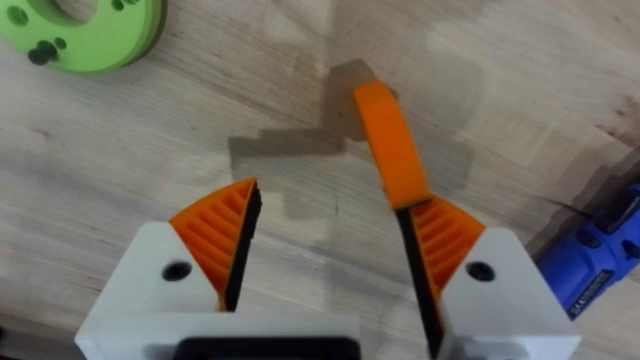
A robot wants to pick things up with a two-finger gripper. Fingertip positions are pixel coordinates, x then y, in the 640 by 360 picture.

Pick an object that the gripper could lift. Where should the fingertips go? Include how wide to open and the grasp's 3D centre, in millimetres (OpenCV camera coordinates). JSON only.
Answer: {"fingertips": [[349, 157], [431, 133]], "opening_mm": 42, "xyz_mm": [33, -15, 183]}

